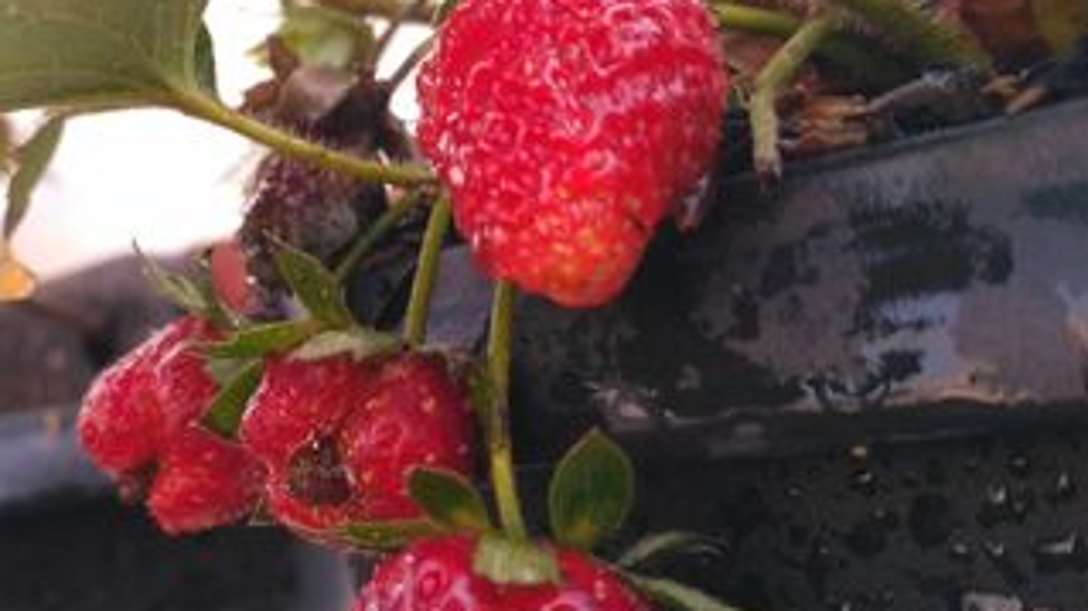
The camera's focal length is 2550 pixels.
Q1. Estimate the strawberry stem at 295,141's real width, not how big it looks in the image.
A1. 0.2 cm

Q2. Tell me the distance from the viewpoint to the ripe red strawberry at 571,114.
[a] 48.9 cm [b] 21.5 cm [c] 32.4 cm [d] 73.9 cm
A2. [b]

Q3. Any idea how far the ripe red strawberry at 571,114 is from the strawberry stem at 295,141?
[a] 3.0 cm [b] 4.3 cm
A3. [b]

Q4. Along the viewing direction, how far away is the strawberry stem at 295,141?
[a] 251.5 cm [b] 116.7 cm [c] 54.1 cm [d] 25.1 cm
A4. [d]

